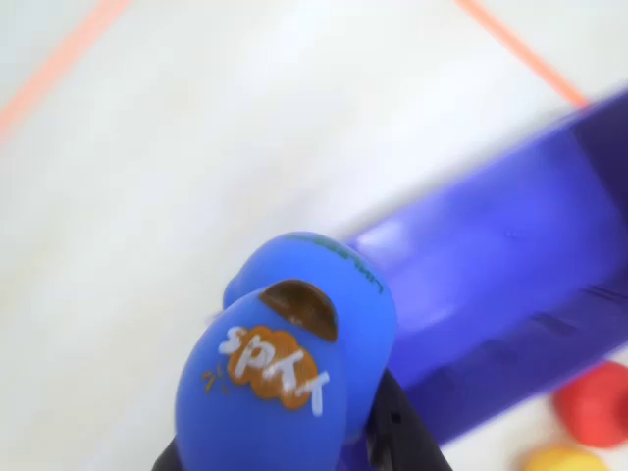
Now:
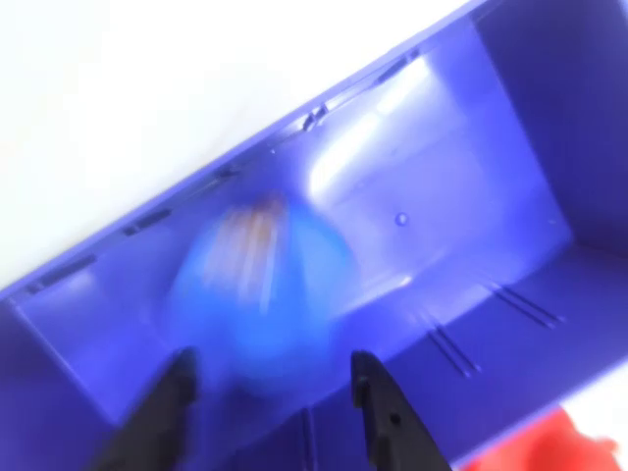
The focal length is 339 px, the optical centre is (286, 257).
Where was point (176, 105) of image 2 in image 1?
[338, 181]
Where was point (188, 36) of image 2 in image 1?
[346, 138]
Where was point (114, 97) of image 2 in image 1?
[299, 178]
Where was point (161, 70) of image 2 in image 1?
[328, 159]
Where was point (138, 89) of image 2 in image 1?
[314, 173]
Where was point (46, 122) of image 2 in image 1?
[257, 195]
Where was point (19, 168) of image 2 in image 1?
[241, 224]
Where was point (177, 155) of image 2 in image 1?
[339, 213]
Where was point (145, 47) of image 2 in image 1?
[318, 146]
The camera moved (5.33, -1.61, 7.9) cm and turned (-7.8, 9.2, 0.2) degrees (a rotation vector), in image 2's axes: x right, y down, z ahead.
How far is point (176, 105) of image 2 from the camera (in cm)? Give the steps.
Match in image 1: (338, 181)
Lens distortion: small
With the camera's turn undone = (338, 181) rotated by (7.8, -9.2, -0.2) degrees = (284, 132)
Shift in x = 284 - 176 = 108 px
Pixels from centre = 284 - 286 = -2 px
Depth = (focal length · move right - pixels from centre · move ahead) / shift = (339 · 5.33 - (-2) · 7.9) / 108 = (1806.87 - (-15.8)) / 108 = 1822.67 / 108 = 16.9 cm
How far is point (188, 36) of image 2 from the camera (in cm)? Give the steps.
Match in image 1: (346, 138)
Lens distortion: small
With the camera's turn undone = (346, 138) rotated by (7.8, -9.2, -0.2) degrees = (292, 85)
Shift in x = 292 - 188 = 104 px
Pixels from centre = 292 - 286 = 6 px
Depth = (focal length · move right - pixels from centre · move ahead) / shift = (339 · 5.33 - 6 · 7.9) / 104 = (1806.87 - 47.4) / 104 = 1759.47 / 104 = 16.9 cm
